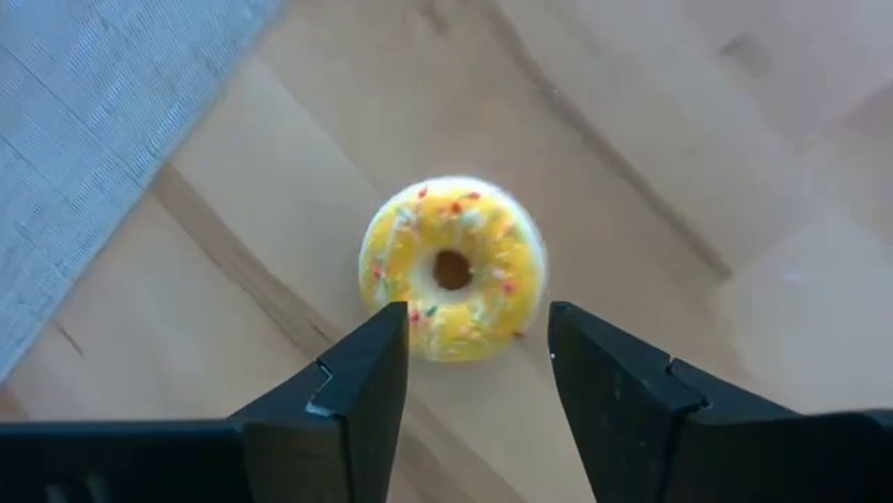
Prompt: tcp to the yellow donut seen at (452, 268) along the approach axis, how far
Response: 0.020 m.

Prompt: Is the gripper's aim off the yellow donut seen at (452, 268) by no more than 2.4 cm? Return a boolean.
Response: True

